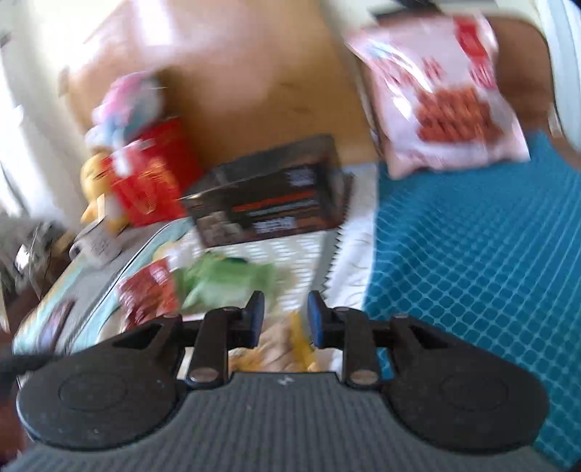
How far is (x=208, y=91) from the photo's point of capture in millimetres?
475

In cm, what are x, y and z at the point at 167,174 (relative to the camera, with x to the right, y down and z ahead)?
(-22.8, -12.0, 50.2)

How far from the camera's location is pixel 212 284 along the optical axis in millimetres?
257

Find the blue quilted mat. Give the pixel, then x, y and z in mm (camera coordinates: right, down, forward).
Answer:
[490, 272], at (166, 31, 169)

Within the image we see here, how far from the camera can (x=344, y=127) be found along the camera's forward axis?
465 mm

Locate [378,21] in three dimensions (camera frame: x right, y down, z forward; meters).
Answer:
(0.157, -0.345, 0.321)

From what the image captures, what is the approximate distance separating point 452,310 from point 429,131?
24.4 cm

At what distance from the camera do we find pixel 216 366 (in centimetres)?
6.2

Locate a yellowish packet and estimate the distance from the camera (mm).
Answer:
(286, 348), 198 mm

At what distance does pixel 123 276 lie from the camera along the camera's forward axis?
400mm

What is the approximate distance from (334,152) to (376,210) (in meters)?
0.115

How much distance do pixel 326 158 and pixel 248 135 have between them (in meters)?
0.266

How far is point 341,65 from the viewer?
1.255 feet

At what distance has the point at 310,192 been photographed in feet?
0.995

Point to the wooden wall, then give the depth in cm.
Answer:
(254, 73), 42.7 cm

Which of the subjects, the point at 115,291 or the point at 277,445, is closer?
the point at 277,445

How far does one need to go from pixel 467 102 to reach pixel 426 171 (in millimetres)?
115

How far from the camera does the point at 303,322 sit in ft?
0.689

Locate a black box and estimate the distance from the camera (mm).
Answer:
[268,203], 324 mm

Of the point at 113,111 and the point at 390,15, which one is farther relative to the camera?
the point at 113,111

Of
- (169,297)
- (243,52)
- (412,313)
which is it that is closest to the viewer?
(412,313)
